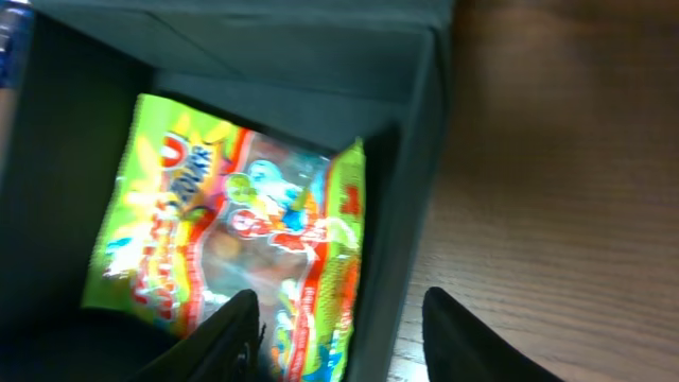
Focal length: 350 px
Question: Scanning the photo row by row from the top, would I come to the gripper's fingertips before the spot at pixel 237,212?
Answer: No.

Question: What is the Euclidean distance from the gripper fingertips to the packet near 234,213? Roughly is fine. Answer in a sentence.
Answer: The Euclidean distance from the gripper fingertips to the packet near 234,213 is 12 cm.

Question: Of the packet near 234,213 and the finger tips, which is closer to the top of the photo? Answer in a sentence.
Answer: The packet near 234,213 is closer to the top edge than the finger tips.

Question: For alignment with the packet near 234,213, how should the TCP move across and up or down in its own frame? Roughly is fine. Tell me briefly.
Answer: Shift 6 cm to the left and 2 cm down.

